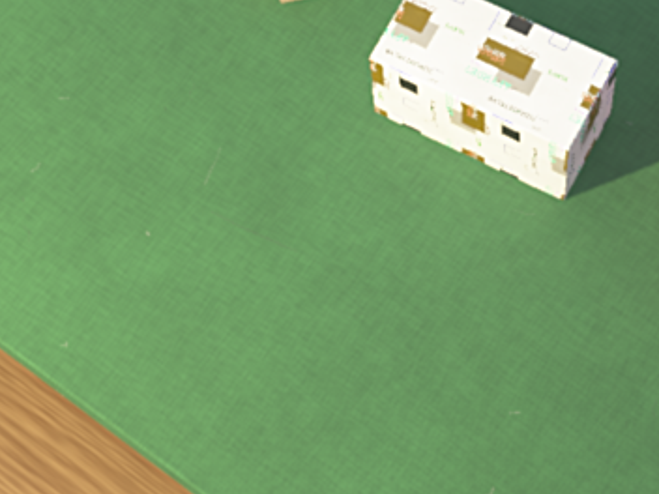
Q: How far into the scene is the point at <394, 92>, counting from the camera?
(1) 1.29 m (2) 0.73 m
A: 1
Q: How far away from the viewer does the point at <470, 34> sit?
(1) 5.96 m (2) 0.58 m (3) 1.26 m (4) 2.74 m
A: 3
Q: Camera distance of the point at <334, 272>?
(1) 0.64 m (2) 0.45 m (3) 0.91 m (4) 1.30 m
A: 4
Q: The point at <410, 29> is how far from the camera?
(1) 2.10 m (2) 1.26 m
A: 2
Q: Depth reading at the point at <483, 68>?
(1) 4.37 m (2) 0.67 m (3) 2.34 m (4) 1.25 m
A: 4
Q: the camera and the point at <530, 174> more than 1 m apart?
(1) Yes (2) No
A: 1
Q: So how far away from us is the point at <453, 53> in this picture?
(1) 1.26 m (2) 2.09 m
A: 1
